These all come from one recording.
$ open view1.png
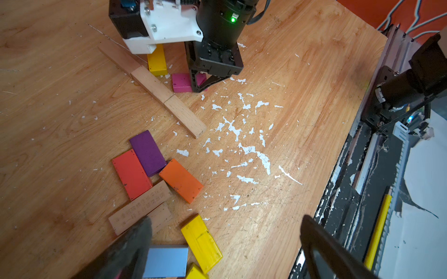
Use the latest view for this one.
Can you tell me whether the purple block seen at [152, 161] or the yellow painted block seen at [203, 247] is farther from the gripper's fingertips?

the purple block

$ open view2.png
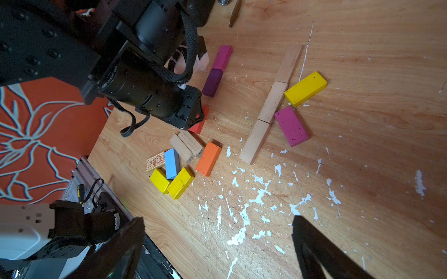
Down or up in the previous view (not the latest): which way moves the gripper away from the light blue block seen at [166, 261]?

up

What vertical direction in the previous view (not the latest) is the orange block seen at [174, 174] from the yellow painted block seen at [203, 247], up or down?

up

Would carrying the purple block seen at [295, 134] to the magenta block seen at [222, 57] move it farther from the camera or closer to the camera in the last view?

farther

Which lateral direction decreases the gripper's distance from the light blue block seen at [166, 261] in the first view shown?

left

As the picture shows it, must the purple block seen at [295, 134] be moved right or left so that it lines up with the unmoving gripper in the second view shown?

left

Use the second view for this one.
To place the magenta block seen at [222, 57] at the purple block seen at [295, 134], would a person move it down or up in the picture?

down

